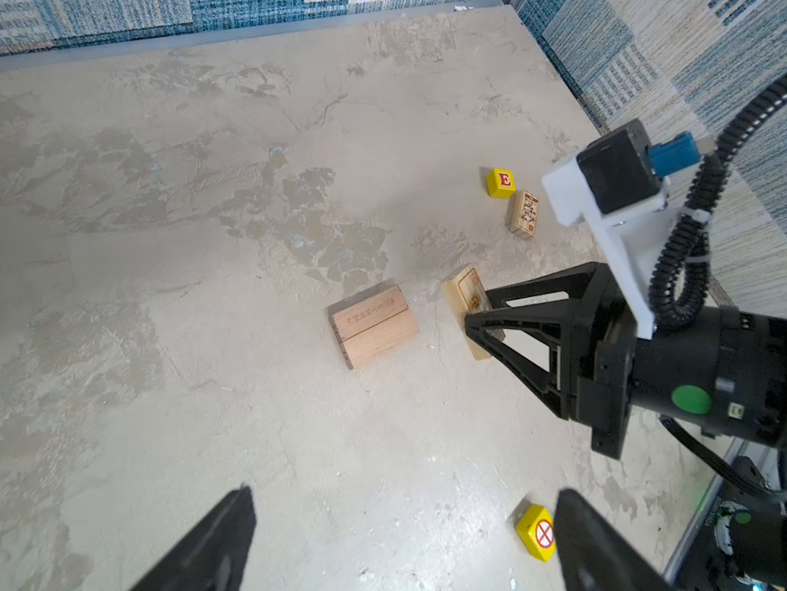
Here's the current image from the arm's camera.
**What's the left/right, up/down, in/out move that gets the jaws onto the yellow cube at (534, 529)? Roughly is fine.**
Right by 12 centimetres, down by 27 centimetres, forward by 14 centimetres.

